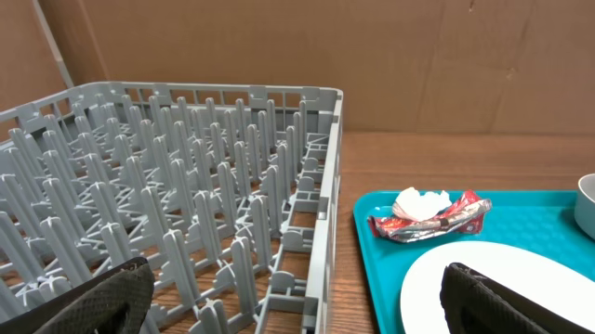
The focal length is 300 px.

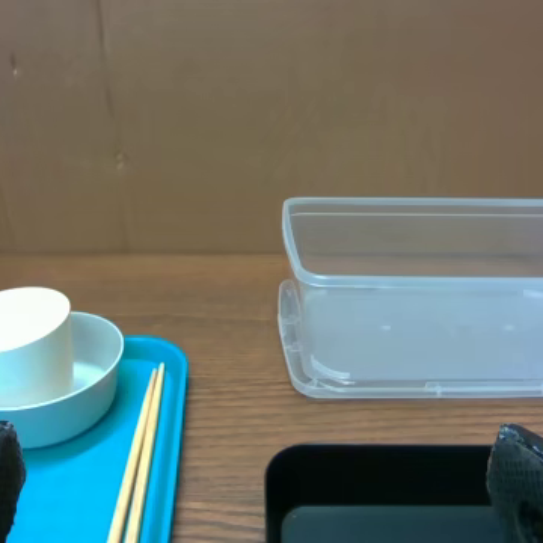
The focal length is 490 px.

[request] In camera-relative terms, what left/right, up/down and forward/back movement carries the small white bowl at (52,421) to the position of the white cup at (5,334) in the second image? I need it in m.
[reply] left by 0.026, then up by 0.059, then back by 0.009
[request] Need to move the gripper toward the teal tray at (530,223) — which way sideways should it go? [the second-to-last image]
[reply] right
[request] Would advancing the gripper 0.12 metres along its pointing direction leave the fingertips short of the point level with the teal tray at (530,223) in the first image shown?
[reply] Yes
